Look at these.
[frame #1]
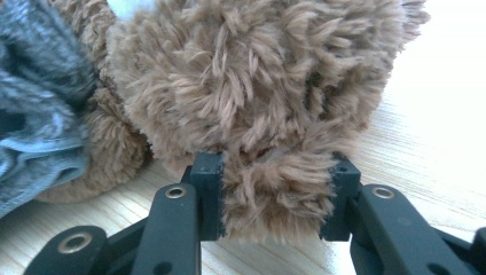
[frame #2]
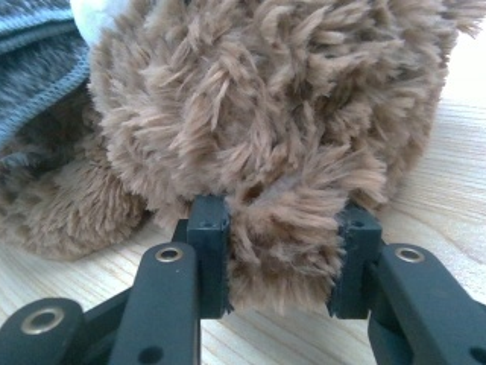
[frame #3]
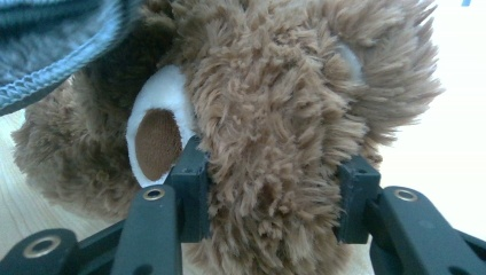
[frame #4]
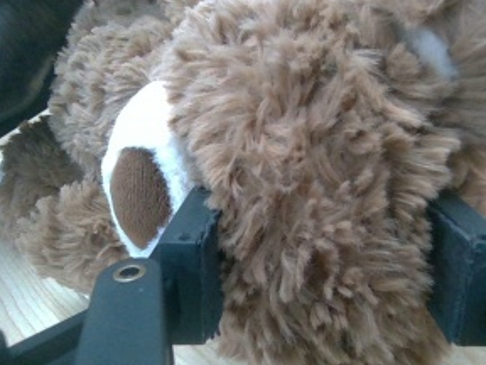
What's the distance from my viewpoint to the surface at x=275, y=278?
7.2 centimeters
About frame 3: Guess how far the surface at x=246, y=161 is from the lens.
7.6 centimeters
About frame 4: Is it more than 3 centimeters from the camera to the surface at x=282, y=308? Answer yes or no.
Yes
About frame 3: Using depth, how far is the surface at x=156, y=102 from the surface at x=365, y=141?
7.7 centimeters
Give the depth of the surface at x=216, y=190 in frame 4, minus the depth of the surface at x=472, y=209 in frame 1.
-3.6 centimeters
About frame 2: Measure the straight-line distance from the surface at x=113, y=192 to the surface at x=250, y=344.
10.0 centimeters
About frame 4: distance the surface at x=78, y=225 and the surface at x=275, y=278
10.9 centimeters
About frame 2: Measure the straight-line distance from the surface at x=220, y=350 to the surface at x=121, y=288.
6.6 centimeters
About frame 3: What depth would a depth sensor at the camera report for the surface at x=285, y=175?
7.5 centimeters
